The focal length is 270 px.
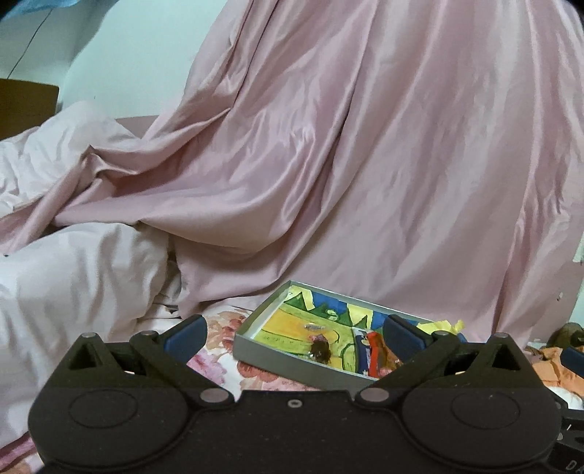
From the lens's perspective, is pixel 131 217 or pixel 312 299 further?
pixel 312 299

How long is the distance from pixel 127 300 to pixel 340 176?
38.6 cm

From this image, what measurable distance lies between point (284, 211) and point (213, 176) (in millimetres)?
148

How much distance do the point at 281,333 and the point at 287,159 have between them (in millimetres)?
283

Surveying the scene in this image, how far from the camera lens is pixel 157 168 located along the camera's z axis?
1.451ft

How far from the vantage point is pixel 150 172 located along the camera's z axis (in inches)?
17.13

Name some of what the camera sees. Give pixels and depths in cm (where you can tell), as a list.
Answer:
- pink satin sheet (365, 164)
- grey box (292, 368): 28.6 cm
- white duvet (72, 273): 21.5 cm
- red-edged snack packet (376, 356): 34.5 cm

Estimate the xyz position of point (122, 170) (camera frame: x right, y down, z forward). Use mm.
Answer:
(-292, -136, 378)

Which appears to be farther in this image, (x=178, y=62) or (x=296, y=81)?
(x=178, y=62)

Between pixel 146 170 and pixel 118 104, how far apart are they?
0.541m

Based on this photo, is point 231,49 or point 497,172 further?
point 497,172

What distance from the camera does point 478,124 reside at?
0.430m

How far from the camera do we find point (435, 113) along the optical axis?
0.494 metres

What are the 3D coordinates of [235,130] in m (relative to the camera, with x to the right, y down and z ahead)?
(-0.111, -0.223, 0.460)

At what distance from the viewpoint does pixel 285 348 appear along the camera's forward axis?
0.351 meters

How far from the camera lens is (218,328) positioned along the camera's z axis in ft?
1.176

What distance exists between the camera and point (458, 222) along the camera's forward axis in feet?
1.620

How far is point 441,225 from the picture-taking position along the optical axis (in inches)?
19.91
